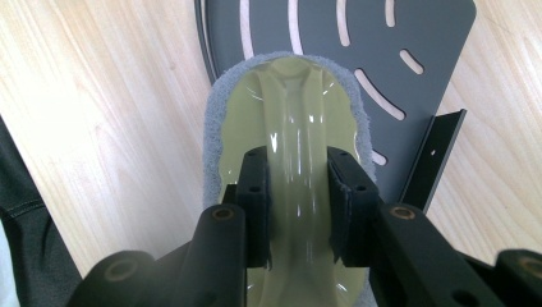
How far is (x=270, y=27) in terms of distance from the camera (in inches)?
9.04

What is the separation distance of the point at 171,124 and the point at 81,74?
89mm

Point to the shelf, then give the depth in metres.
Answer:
[395, 44], 0.228 metres

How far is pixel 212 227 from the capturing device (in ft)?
0.217

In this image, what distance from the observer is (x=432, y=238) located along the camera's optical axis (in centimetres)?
6.1

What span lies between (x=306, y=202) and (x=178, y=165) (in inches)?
6.74

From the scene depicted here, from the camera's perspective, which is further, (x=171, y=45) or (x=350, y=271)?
(x=171, y=45)

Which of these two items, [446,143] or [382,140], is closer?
[446,143]

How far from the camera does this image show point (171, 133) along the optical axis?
0.234 m

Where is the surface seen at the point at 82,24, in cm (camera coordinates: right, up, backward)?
(-15.9, 10.9, -23.3)

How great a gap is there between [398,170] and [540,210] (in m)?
0.123

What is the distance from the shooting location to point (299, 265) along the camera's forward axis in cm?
8.7

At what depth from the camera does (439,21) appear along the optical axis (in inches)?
8.93

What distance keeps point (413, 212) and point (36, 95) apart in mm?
295

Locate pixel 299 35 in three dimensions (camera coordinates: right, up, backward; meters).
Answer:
(0.024, 0.098, -0.229)

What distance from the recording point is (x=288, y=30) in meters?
0.229

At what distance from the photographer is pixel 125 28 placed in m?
0.233

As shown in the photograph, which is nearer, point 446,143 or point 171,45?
point 446,143
